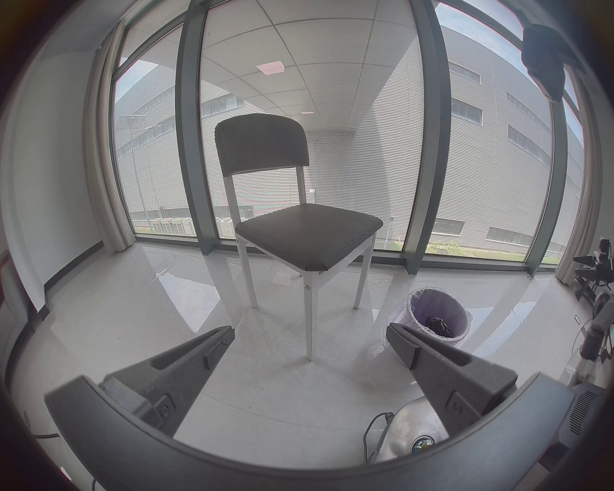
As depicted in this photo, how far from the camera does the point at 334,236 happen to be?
16.05 inches

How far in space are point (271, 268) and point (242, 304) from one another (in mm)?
312

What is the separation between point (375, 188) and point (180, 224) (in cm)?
158.4

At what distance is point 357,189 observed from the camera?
916mm

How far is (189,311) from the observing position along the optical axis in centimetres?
69.3

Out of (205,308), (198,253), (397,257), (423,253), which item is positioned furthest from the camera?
(198,253)

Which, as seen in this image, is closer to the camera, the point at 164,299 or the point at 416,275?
the point at 164,299

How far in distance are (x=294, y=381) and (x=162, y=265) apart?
1.24m

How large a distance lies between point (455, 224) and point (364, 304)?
833 millimetres

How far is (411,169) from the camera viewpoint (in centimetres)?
79.7

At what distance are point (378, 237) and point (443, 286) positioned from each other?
517 millimetres

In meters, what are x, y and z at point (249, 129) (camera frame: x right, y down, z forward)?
(-0.187, -0.381, 0.455)

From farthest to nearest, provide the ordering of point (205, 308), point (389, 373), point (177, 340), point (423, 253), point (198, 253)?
point (198, 253) → point (423, 253) → point (205, 308) → point (177, 340) → point (389, 373)

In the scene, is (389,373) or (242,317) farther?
(242,317)

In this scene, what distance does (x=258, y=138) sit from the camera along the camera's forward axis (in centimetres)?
48.6

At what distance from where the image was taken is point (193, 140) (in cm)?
83.6

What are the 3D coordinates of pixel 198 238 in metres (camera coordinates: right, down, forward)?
(-0.791, -0.061, 1.081)

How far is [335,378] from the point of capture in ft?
1.53

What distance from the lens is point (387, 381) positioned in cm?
43.5

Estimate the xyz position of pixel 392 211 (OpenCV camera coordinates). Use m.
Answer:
(0.525, -0.215, 0.933)

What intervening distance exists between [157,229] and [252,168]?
161.7 centimetres

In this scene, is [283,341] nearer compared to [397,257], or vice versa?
[283,341]

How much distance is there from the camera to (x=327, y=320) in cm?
68.4
